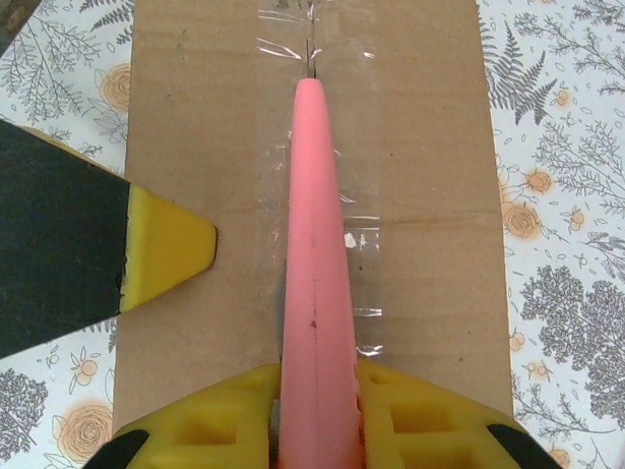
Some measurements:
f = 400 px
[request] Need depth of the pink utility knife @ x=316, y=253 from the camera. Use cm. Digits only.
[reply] 8.2
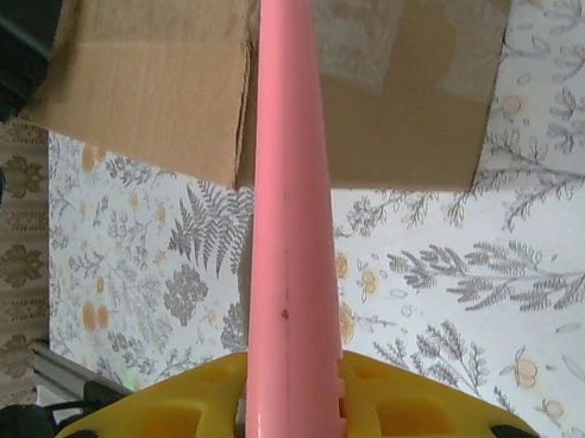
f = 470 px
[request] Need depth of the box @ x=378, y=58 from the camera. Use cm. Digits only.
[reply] 17.0
